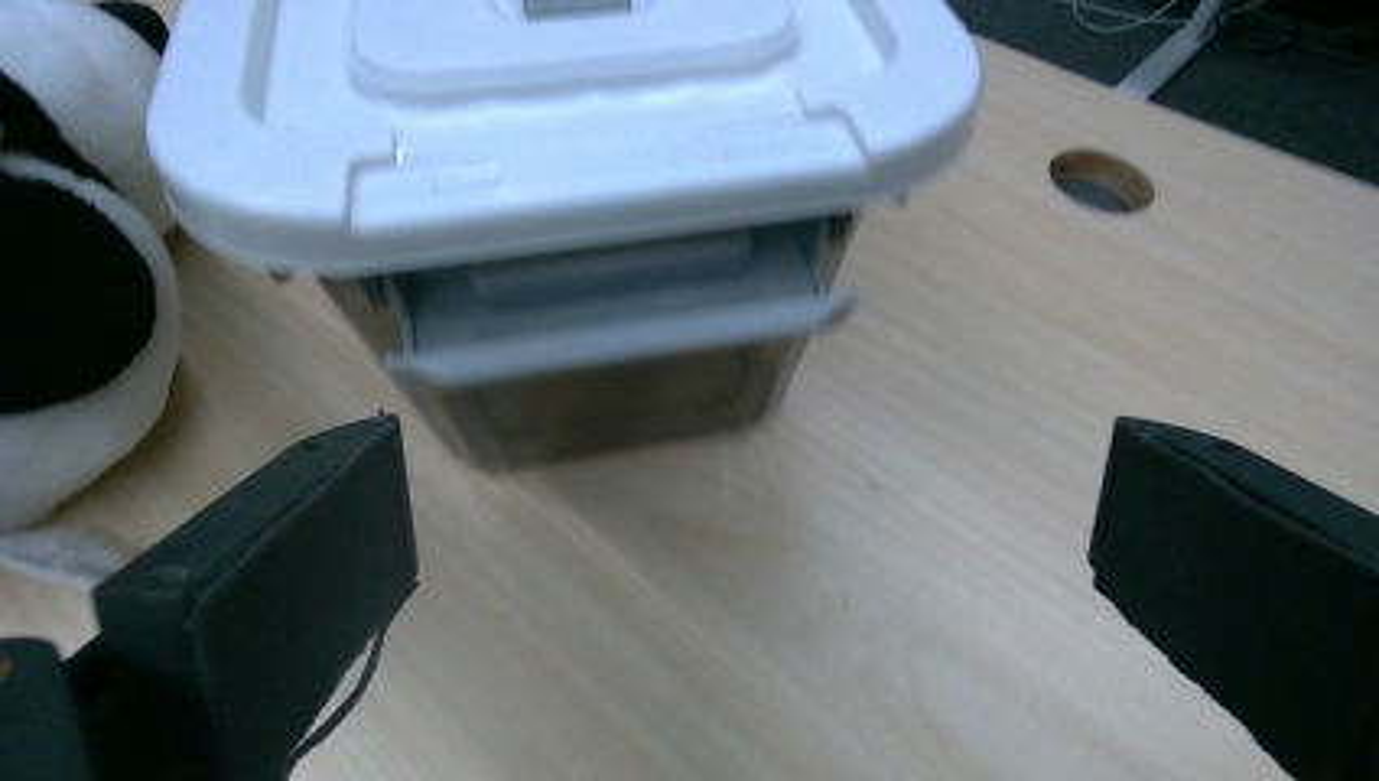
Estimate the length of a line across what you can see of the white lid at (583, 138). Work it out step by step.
Actual size ≈ 16.6 cm
Edges: (151, 138), (967, 138)
Size in pixels = 967 - 151 = 816 px
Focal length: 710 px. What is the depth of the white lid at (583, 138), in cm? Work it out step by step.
Depth = focal length * actual size / size in pixels = 710 * 16.6 / 816 = 14.4 cm
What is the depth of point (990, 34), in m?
1.621
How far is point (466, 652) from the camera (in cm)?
20.6
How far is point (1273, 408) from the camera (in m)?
0.264
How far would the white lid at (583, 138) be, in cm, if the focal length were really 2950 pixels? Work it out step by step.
Depth = focal length * actual size / size in pixels = 2950 * 16.6 / 816 = 60.0 cm
